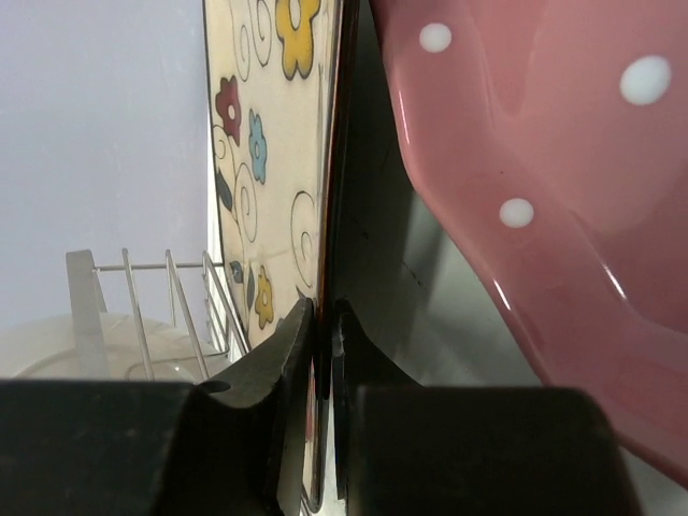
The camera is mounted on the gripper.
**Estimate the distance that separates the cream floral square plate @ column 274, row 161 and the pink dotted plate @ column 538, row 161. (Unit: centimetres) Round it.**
Close to 13cm.

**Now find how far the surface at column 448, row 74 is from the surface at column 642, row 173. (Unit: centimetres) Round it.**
Best guess: 4cm.

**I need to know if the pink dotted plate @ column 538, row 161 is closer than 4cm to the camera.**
No.

